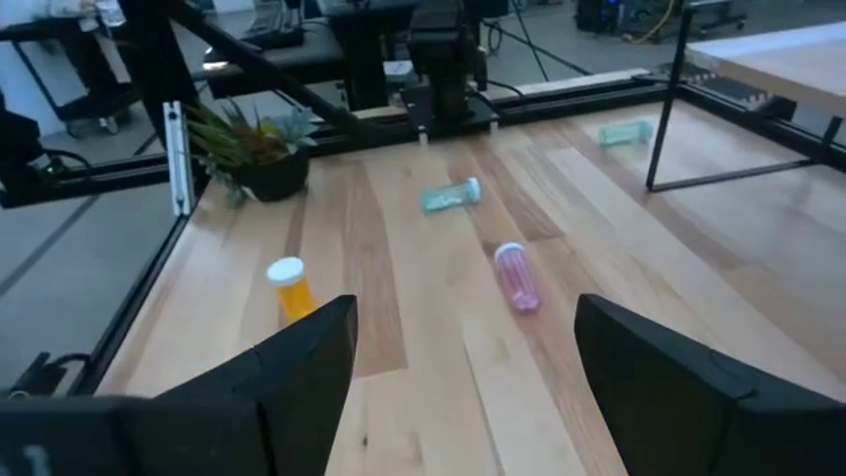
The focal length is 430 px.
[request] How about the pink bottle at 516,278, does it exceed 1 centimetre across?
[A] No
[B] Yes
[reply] B
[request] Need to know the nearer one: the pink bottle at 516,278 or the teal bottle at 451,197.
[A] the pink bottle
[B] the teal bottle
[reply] A
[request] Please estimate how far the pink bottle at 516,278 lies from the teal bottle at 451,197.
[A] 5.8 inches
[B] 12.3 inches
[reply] A
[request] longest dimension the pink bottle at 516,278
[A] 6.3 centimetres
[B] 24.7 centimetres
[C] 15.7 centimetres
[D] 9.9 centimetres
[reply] A
